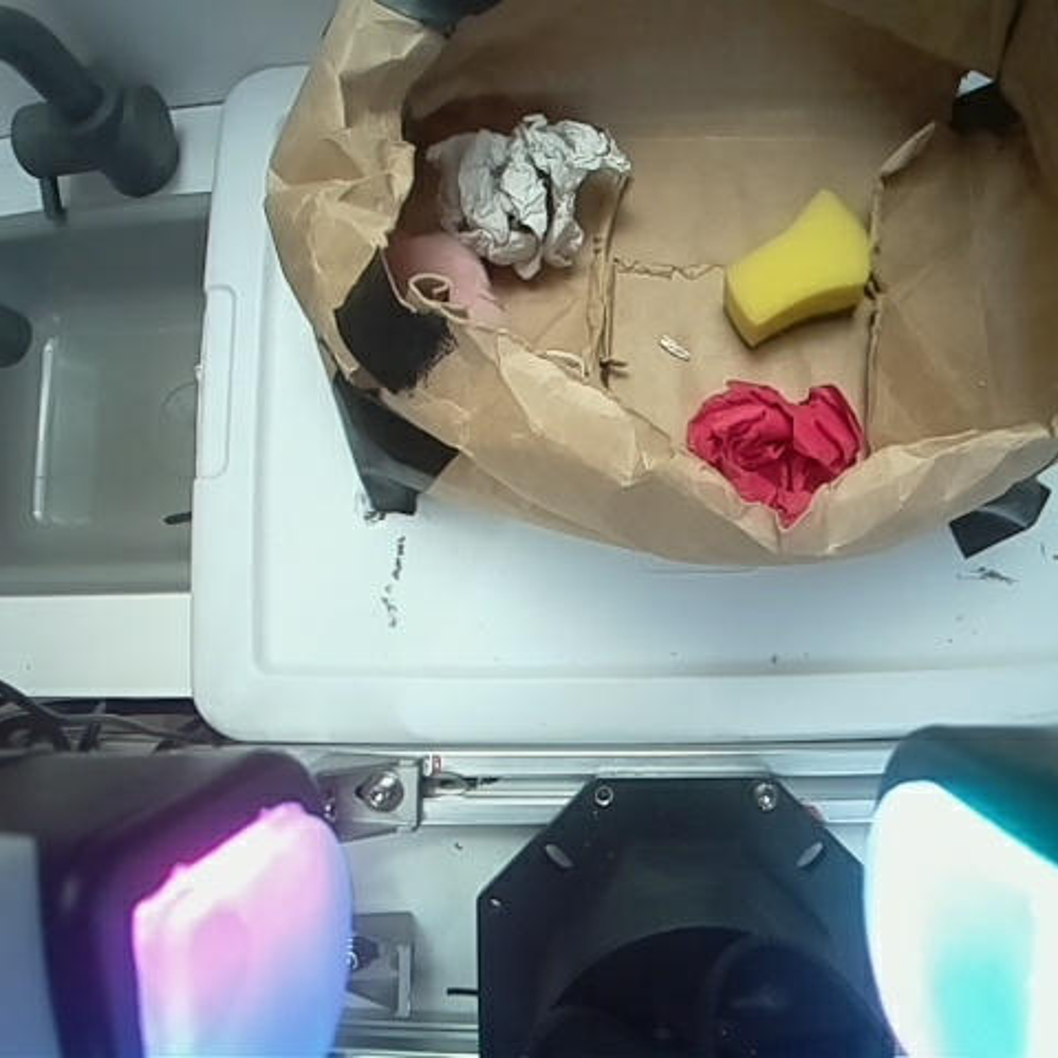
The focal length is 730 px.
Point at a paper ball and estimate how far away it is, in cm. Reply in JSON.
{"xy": [527, 186], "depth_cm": 25.8}
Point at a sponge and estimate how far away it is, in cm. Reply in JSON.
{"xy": [801, 267], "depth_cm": 26.4}
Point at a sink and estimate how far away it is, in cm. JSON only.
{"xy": [45, 419], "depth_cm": 32.7}
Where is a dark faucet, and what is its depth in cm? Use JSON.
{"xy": [23, 133], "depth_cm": 28.7}
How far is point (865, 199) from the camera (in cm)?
29.5
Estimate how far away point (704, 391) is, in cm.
28.8
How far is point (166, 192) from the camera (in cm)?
32.2
